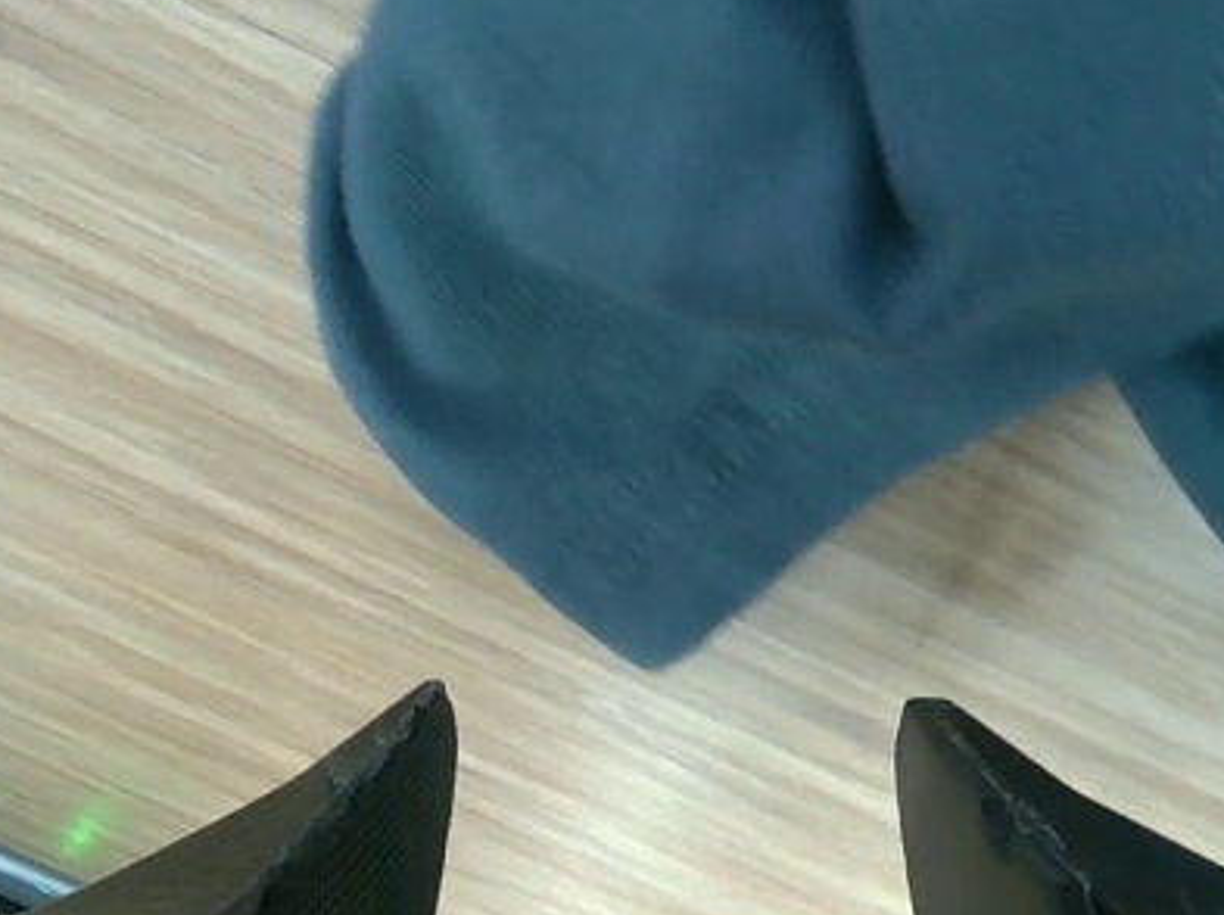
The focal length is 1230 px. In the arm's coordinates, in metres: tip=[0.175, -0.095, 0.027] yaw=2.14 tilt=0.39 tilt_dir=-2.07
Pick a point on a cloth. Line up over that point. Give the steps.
Cloth: at (758, 160)
Going straight down, the gripper lands at: (714, 632)
Offset right in the image ≈ 0.010 m
Offset up in the image ≈ 0.071 m
Image right, in the arm's axes = (cos(yaw), sin(yaw)) = (cos(2.14), sin(2.14)) = (-0.539, 0.842)
Image up, in the arm's axes = (-sin(yaw), cos(yaw)) = (-0.842, -0.539)
Move = offset right × image right + offset up × image up = 0.010 × (-0.539, 0.842) + 0.071 × (-0.842, -0.539) = (-0.065, -0.030) m
Target = tip + move = (0.175, -0.095) + (-0.065, -0.030) = (0.110, -0.125) m
Length of the move = √((-0.065)² + (-0.030)²) = 0.072 m
Lined up to begin with (within 0.02 m)? 0.072 ≥ 0.02, so no
